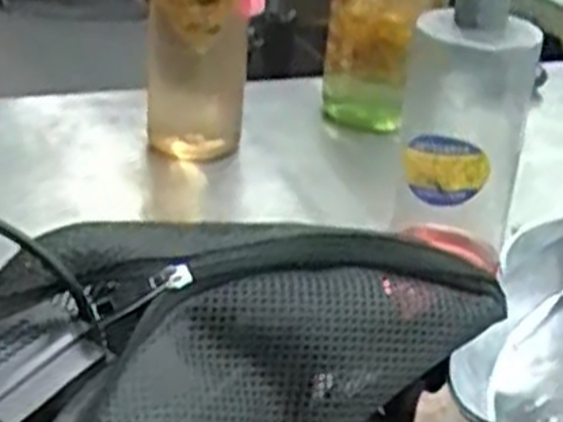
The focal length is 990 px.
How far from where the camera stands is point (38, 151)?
0.721 meters

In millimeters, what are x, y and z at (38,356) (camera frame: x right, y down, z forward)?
(-96, 57, 389)

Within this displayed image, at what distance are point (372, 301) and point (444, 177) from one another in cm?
10.0

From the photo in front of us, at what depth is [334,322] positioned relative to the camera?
0.439 meters

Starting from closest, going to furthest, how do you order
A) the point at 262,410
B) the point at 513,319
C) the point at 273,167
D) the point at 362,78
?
the point at 262,410
the point at 513,319
the point at 273,167
the point at 362,78

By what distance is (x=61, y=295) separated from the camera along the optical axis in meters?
0.404

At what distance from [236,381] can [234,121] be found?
0.352 m

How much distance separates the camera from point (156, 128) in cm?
73.3

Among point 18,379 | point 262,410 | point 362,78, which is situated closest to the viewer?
point 18,379

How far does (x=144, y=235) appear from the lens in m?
0.429

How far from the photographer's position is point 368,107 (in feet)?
2.657

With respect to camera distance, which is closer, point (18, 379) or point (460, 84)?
point (18, 379)

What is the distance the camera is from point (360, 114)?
2.669 feet

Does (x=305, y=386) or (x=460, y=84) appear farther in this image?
(x=460, y=84)

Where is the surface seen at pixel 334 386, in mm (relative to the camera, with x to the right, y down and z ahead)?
(22, 75, 430)

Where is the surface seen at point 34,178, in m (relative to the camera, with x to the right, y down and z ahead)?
(-0.172, -0.023, 0.685)

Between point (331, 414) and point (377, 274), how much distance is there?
0.067 meters

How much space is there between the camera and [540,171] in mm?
776

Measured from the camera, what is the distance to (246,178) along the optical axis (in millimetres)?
702

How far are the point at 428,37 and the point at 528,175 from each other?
0.291 m

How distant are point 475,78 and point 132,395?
0.246 meters

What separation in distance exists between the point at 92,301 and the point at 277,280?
0.259ft

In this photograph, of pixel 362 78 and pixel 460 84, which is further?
pixel 362 78
